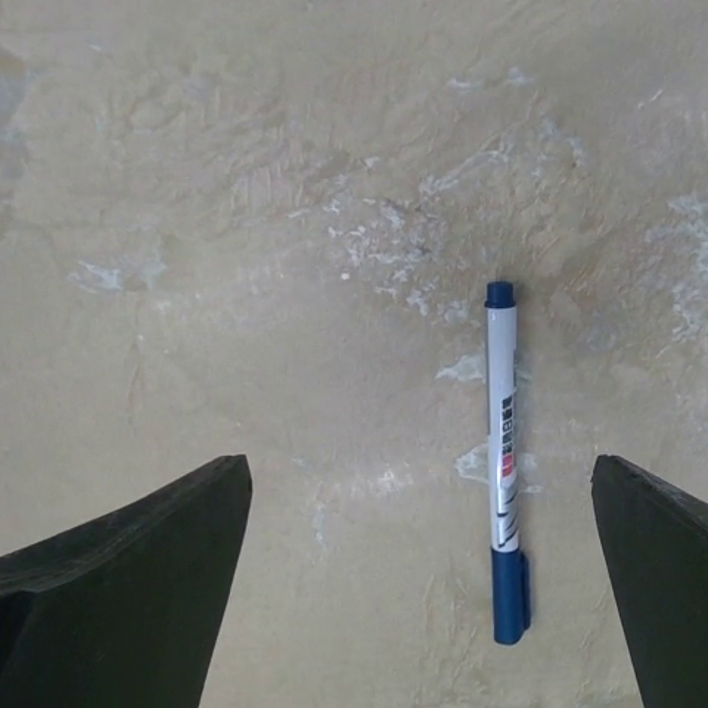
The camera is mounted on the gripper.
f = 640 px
> Tell the distance of the fingers tips to the blue cap at pixel (x=512, y=596).
(A) 11.9cm
(B) 24.8cm
A
